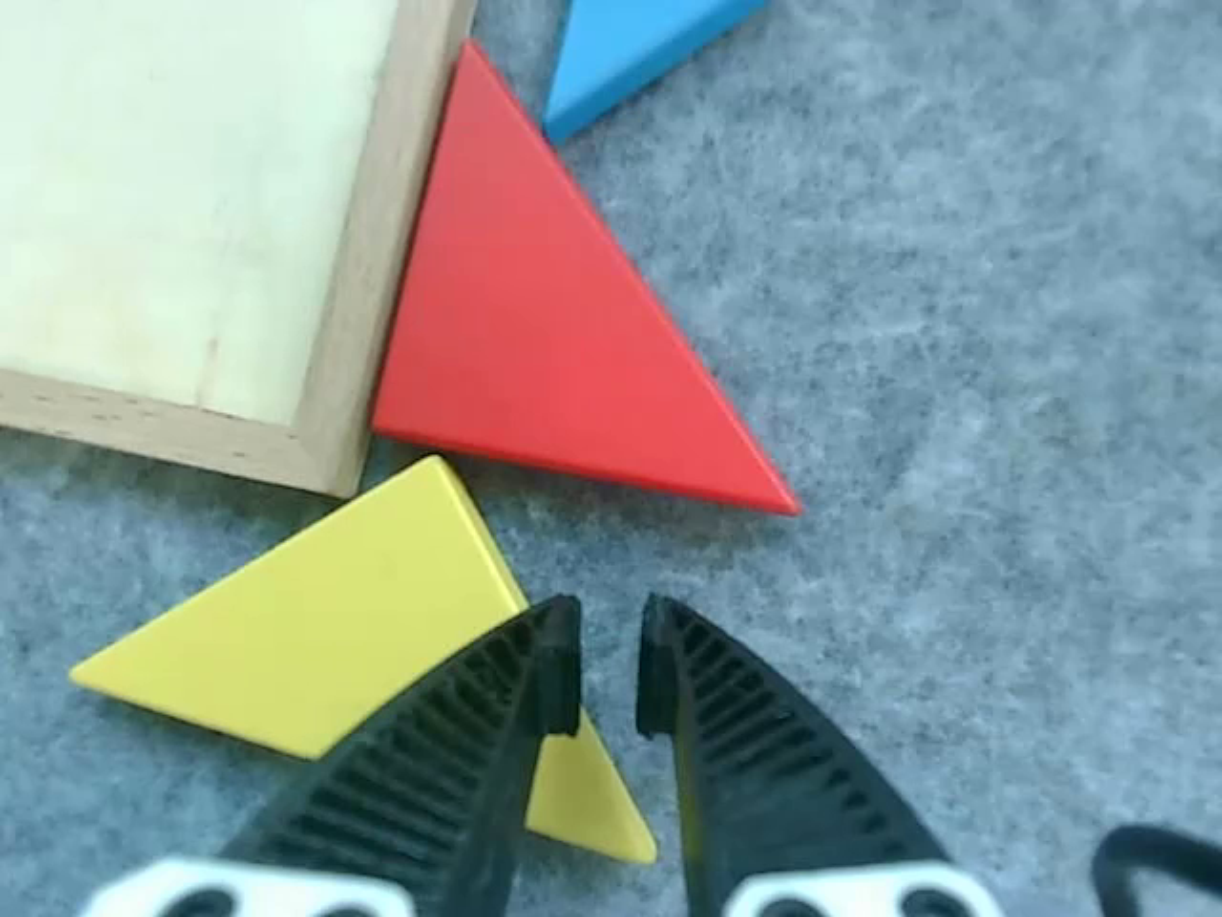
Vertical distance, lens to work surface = 5.3 inches
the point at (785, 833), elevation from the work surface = 1.9 inches
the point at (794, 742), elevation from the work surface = 1.4 inches
